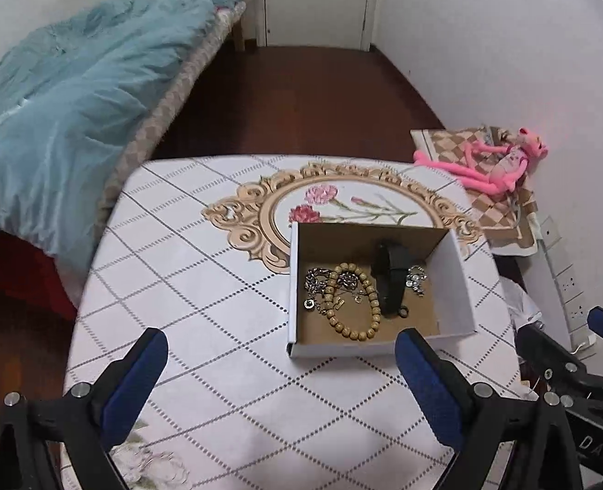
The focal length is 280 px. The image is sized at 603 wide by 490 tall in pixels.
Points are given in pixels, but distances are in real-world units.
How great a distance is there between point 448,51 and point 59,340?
198.2cm

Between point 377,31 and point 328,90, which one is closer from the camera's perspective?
point 328,90

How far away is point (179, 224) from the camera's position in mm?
351

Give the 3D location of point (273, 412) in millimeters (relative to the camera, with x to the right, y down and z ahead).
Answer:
(-25, 163, 240)

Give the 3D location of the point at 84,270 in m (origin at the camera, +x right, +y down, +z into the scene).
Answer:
(-0.302, 0.035, 0.309)

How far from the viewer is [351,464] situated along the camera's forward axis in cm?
21.3

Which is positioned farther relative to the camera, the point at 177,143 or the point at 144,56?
the point at 177,143

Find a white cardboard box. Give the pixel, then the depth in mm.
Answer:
(457, 285), 266 mm

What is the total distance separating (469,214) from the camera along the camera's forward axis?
15.60 inches

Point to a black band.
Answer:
[391, 281]

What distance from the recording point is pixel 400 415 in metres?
0.242

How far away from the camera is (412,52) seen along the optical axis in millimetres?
1344

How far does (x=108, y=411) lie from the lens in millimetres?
57

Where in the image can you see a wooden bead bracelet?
(353, 304)

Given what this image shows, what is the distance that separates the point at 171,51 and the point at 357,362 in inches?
30.15

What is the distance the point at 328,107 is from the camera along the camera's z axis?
134.8 centimetres

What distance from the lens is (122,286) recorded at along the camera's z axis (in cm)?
29.6

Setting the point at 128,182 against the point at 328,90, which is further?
the point at 328,90

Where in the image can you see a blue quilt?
(46, 119)

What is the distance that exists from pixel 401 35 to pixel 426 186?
1682 mm

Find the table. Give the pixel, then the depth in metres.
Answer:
(195, 285), 0.308 metres

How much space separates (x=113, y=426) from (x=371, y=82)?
196.1 cm
